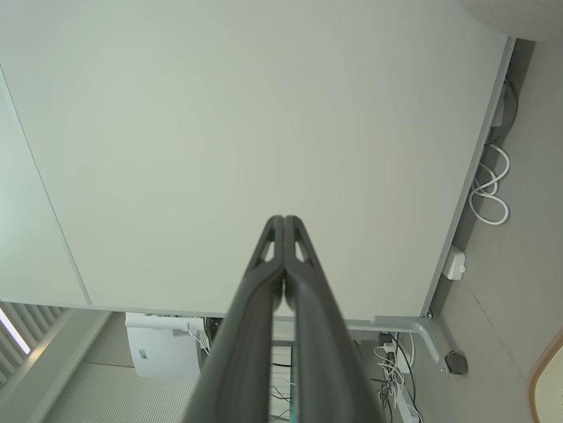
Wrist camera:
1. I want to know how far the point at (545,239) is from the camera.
57.2 cm
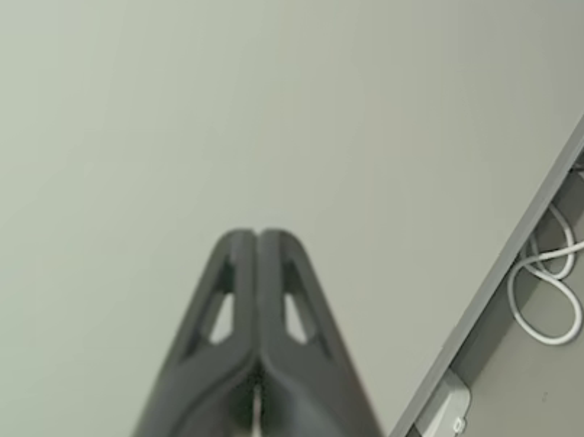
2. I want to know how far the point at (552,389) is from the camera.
82.7 cm
